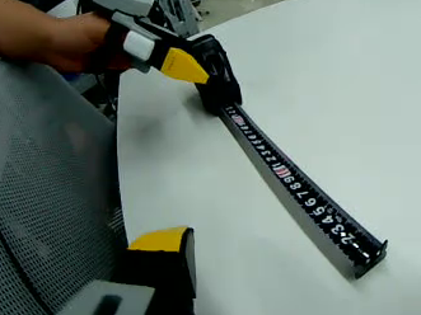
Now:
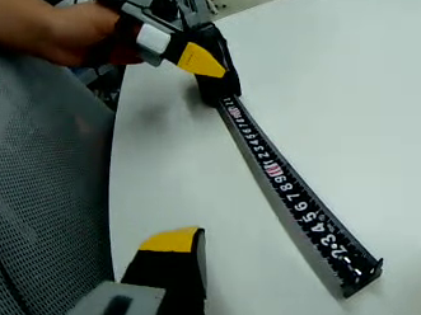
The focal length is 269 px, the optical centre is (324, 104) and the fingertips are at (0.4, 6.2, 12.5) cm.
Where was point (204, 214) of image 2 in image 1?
[213, 215]
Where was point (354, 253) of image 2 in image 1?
[361, 239]
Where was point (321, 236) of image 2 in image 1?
[331, 227]
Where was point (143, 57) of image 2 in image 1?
[134, 65]
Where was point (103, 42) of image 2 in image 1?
[97, 50]
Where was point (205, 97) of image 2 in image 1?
[207, 105]
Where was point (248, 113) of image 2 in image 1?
[252, 120]
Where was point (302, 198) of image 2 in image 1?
[310, 195]
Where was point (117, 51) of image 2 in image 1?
[115, 59]
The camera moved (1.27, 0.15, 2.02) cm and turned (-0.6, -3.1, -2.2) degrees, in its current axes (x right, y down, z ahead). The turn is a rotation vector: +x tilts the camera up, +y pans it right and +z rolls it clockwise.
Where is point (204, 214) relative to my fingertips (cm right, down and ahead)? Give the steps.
Match in image 1: (213, 215)
Lens distortion: too large to triangulate
Depth by eye ≈ 17.2 cm
Right of the camera ≈ -8.8 cm
Down from the camera ≈ 8.1 cm
Offset = (right, down, depth) - fingertips = (-8.8, 8.1, 17.2) - (0.4, 6.2, 12.5) = (-9.2, 1.9, 4.7) cm
Between the fingers? no
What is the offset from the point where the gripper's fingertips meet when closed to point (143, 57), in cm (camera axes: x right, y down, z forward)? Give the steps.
Match in image 1: (134, 65)
Lens distortion: too large to triangulate
Depth by eye ≈ 22.9 cm
Right of the camera ≈ -18.7 cm
Down from the camera ≈ -4.8 cm
Offset = (right, down, depth) - fingertips = (-18.7, -4.8, 22.9) - (0.4, 6.2, 12.5) = (-19.1, -11.0, 10.4) cm
Between the fingers? no
